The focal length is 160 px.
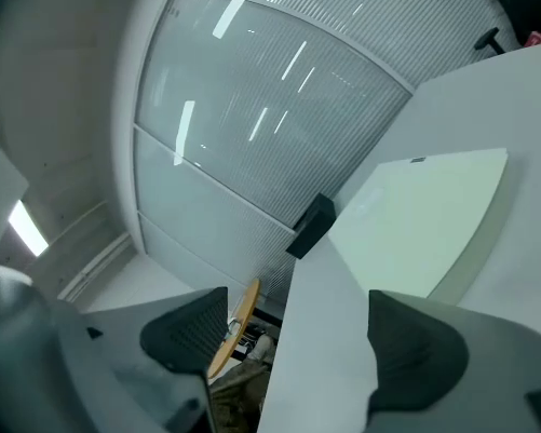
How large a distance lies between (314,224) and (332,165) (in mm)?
386

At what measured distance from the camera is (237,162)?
3.150ft

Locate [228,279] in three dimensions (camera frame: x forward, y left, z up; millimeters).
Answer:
(1763, 472, -686)

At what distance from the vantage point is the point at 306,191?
0.913 m

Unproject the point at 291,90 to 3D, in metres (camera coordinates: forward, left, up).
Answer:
(0.636, -0.076, 0.591)

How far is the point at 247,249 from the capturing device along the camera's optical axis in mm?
1371

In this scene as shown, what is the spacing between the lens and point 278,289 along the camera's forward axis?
1.587 meters

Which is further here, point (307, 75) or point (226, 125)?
point (226, 125)

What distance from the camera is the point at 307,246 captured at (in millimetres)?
631

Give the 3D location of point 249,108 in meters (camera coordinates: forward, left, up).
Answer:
(0.751, 0.123, 0.554)

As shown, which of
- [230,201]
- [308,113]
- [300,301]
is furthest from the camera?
[230,201]

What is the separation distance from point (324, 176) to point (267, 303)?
1594mm

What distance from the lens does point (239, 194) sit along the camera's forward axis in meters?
1.087

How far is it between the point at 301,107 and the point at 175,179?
1.077m

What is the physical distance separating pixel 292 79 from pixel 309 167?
1.480ft

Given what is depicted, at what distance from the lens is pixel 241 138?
2.834ft

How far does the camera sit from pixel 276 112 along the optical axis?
72.0 cm

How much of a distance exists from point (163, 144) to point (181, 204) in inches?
19.95

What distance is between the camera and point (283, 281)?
1.477 meters

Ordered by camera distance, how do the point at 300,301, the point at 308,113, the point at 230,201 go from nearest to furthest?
1. the point at 300,301
2. the point at 308,113
3. the point at 230,201

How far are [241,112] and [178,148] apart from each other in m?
0.558

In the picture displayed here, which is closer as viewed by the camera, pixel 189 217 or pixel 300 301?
pixel 300 301

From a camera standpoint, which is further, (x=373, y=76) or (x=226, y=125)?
(x=226, y=125)
